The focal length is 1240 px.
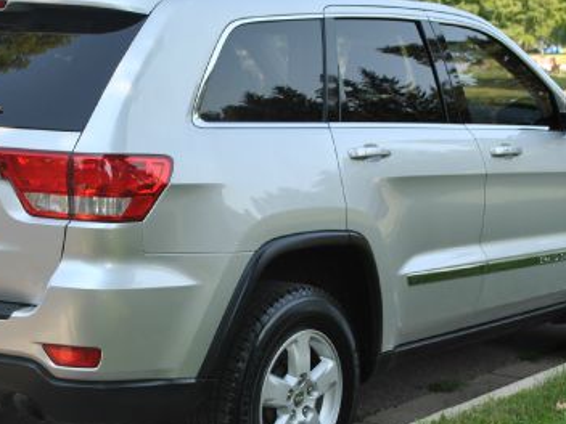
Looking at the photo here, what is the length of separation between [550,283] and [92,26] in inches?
113

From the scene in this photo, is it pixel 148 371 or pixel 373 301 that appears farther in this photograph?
pixel 373 301

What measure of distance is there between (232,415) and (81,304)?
73 cm

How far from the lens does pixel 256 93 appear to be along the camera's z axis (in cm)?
451

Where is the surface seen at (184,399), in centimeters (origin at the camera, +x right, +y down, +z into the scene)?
(-33, 62, 410)

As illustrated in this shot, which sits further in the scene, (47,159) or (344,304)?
(344,304)

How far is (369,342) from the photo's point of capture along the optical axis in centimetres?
497

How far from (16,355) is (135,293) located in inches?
17.8

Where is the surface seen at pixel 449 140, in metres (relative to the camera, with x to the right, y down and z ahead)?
(0.71, -0.31, 5.33)

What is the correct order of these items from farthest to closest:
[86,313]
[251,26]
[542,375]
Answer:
[542,375] > [251,26] > [86,313]

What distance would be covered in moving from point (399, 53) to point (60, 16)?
1.62 meters

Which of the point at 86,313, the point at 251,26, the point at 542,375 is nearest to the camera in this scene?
the point at 86,313

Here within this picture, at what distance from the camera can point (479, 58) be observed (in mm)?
5791

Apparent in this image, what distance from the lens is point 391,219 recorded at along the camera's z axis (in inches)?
194

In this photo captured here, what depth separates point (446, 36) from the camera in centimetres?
563

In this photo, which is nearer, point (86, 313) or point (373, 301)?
point (86, 313)

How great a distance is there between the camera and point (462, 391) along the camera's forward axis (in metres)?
6.25

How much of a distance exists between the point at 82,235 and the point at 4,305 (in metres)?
0.40

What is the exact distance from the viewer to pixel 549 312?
6.18m

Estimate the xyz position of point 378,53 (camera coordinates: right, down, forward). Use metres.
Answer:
(0.40, -0.66, 5.18)

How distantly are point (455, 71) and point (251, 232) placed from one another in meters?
1.77

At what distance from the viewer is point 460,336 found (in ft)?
18.0

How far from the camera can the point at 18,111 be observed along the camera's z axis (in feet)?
13.4
